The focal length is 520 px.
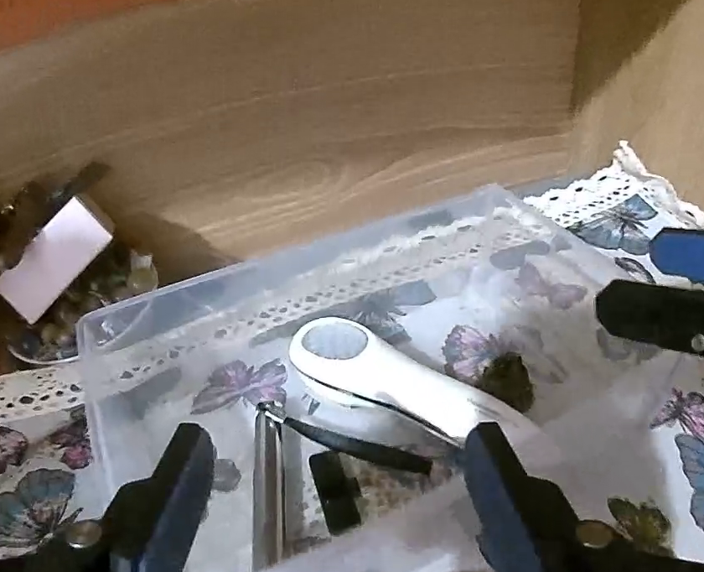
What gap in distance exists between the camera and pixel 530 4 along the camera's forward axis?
1.240 feet

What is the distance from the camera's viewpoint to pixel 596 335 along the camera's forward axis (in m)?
0.305

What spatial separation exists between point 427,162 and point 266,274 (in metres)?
0.209

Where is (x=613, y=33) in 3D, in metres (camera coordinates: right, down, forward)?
(0.232, -0.225, 0.375)

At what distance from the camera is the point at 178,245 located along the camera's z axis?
1.183 feet

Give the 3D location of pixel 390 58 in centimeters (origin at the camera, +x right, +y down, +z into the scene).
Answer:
(3.0, -17.0, 35.8)

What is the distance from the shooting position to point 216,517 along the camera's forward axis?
21.8 centimetres

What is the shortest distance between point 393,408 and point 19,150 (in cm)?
27.4

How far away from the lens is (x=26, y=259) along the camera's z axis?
0.241 m

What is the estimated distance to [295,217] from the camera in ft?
1.299

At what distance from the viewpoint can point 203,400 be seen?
27.7 cm

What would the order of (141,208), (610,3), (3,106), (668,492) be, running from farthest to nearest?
1. (610,3)
2. (141,208)
3. (3,106)
4. (668,492)

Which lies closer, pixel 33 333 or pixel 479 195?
pixel 33 333

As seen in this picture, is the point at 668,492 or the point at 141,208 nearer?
the point at 668,492

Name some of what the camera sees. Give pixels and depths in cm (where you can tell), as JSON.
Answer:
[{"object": "clear plastic box", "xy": [290, 265]}, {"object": "dark round grinder", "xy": [508, 378], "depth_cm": 25.9}]

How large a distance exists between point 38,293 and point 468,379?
24.6cm

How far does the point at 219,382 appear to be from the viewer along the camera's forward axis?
286mm

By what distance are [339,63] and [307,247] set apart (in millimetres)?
159
